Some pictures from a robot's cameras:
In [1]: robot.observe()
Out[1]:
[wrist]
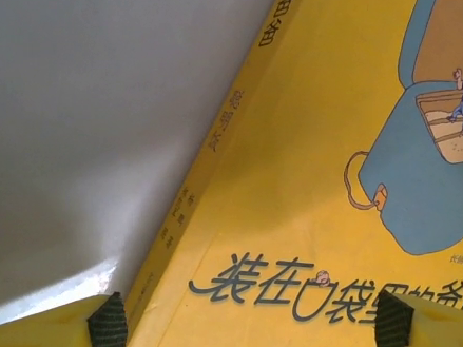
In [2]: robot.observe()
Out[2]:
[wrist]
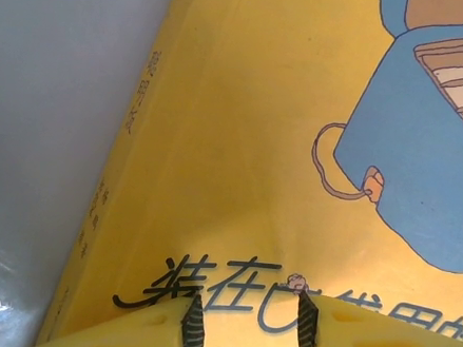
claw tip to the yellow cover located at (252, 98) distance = 49 millimetres
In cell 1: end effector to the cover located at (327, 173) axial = 33 millimetres
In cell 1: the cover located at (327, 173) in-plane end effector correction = 21 millimetres right and 18 millimetres up
